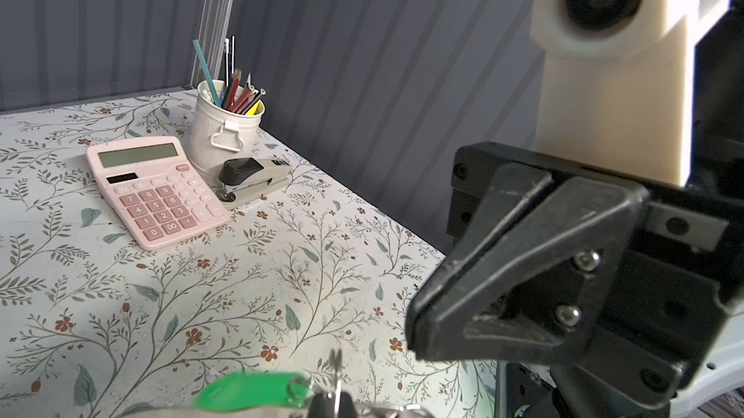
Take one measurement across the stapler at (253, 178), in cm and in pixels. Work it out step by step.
True size ~ 6.0 cm
Edge pixels: (253, 158), (253, 199)
Size in the image = 199 - 158 = 41 px
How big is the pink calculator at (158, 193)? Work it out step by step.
True size ~ 15.0 cm
Edge pixels: (121, 140), (189, 237)
Size in the image = sqrt((189 - 121)**2 + (237 - 140)**2) = 118 px
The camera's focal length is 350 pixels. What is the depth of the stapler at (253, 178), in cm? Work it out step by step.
Depth = focal length * true size / size in the image = 350 * 6.0 / 41 = 51.2 cm
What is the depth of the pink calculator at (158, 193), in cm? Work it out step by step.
Depth = focal length * true size / size in the image = 350 * 15.0 / 118 = 44.5 cm
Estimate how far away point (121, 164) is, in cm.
42.5
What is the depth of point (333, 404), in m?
0.087
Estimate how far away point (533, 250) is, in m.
0.108
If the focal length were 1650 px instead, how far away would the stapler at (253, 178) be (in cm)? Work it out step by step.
Depth = focal length * true size / size in the image = 1650 * 6.0 / 41 = 241.5 cm
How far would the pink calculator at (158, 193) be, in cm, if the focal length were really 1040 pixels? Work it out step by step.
Depth = focal length * true size / size in the image = 1040 * 15.0 / 118 = 132.2 cm
